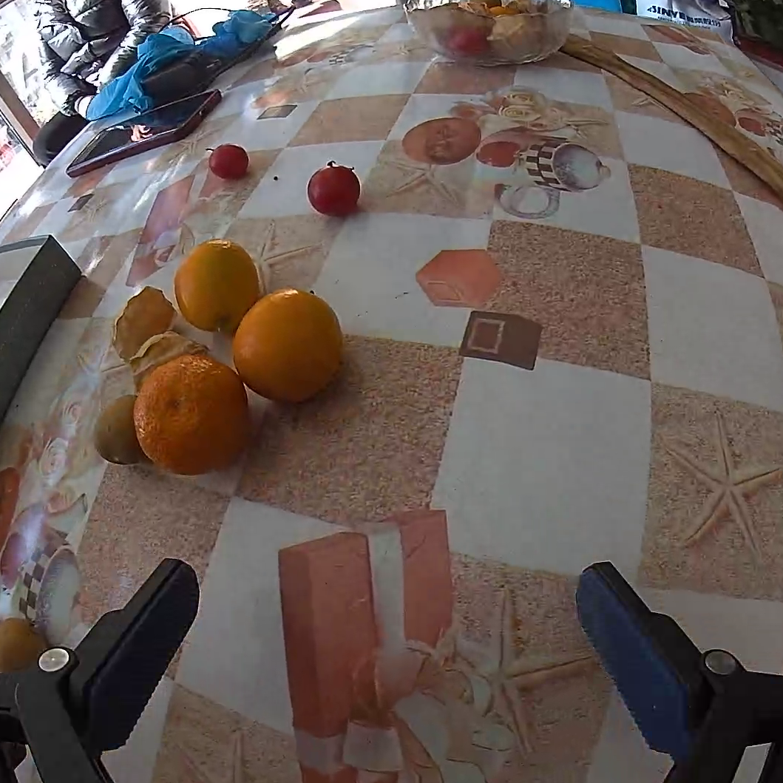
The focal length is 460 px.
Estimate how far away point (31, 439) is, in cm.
17.4
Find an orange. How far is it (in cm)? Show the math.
Position in the image: (287, 345)
Edge pixels: (264, 396), (314, 296)
Apparent span = sqrt((314 - 264)^2 + (396 - 296)^2) = 112 px
Physical span: about 3.4 cm
Distance from the camera = focal length * physical span / apparent span = 460 * 3.4 / 112 = 14.0 cm
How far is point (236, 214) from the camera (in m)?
0.204
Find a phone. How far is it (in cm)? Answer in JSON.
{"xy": [164, 125], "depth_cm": 28.0}
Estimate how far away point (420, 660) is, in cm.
11.2
